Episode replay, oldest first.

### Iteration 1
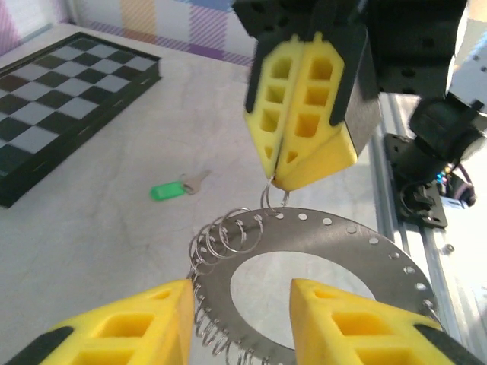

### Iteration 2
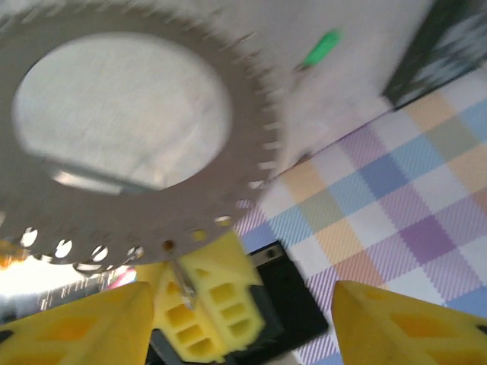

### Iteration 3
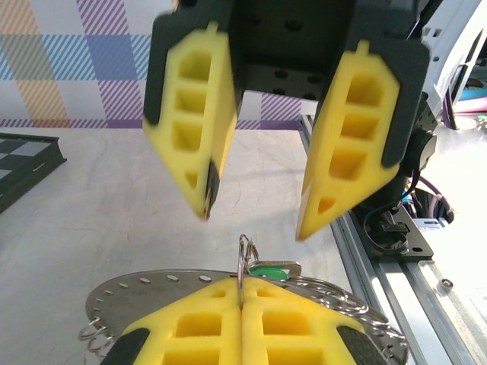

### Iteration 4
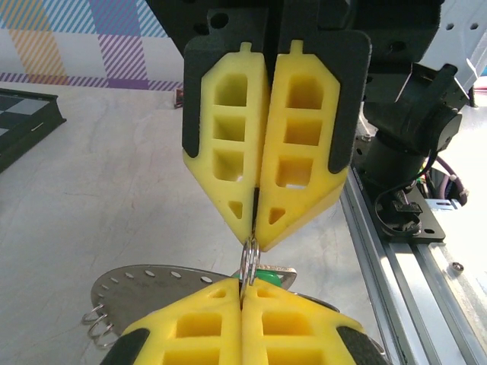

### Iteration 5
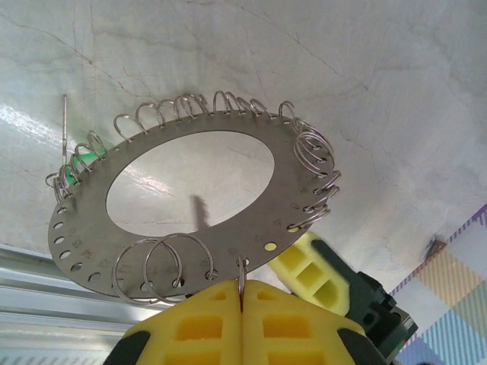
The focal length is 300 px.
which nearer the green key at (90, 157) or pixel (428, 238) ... green key at (90, 157)
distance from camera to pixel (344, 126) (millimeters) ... 299
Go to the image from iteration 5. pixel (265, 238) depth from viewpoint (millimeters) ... 125
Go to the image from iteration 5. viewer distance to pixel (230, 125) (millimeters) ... 221
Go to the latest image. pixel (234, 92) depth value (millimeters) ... 230
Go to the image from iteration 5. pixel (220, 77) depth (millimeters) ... 218
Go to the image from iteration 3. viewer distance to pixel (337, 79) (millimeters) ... 93
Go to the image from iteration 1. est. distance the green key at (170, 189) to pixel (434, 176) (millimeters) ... 386
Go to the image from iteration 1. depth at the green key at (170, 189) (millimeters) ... 398
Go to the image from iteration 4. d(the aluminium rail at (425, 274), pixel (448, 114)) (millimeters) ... 155
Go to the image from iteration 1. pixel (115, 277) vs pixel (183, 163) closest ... pixel (115, 277)
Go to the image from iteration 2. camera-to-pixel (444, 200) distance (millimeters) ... 693
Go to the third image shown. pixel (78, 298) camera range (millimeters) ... 287
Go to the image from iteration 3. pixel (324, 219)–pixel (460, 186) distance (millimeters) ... 462
